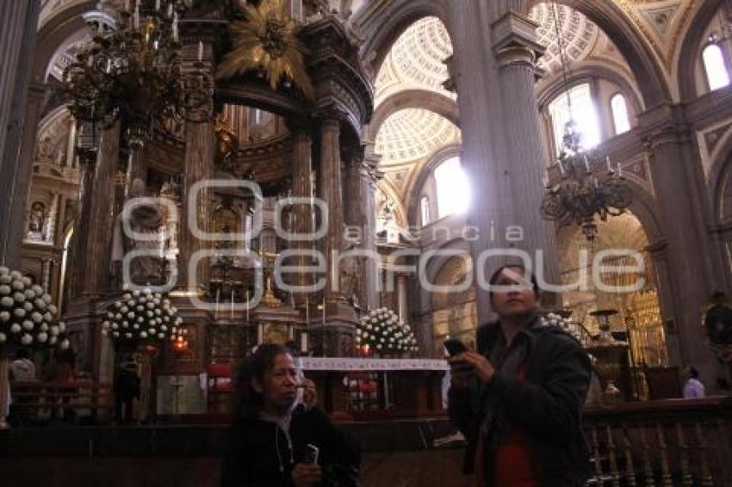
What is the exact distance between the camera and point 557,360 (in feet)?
5.57

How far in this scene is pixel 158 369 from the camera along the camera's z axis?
834 cm

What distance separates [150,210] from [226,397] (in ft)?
15.2

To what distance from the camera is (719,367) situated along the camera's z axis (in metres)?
14.5

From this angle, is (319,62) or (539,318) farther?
(319,62)

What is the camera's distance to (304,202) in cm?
1123

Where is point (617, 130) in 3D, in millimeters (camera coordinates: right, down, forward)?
(8422, -3787, 19812)

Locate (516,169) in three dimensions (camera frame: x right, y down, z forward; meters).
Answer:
(2.65, -1.31, 10.43)

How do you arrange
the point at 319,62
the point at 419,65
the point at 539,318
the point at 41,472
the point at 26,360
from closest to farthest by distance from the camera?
1. the point at 539,318
2. the point at 41,472
3. the point at 26,360
4. the point at 319,62
5. the point at 419,65

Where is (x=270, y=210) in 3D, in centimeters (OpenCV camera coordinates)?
(-333, -116, 2072)

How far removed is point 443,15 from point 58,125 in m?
15.9

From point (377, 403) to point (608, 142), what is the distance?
14.1 meters

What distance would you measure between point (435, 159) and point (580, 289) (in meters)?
9.07

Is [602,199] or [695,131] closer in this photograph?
[602,199]

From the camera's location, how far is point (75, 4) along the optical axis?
47.9 ft

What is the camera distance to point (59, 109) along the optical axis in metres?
21.7

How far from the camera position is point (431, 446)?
4492 mm

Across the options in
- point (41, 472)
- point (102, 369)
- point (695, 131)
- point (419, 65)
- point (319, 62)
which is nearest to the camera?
point (41, 472)

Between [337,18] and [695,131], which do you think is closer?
[337,18]

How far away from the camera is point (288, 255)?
1104cm

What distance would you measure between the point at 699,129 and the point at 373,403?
43.9 ft

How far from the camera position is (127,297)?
7.40 metres

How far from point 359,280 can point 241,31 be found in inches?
208
